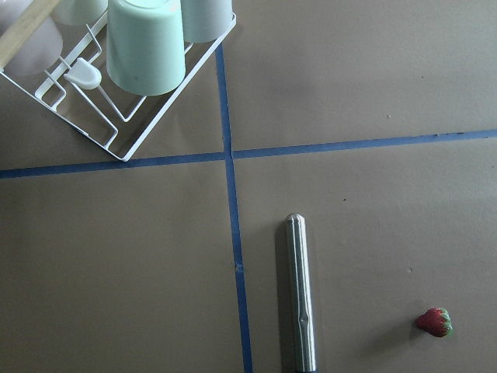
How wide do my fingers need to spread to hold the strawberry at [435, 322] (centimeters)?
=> 3.2cm
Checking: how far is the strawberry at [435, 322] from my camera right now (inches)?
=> 15.9in
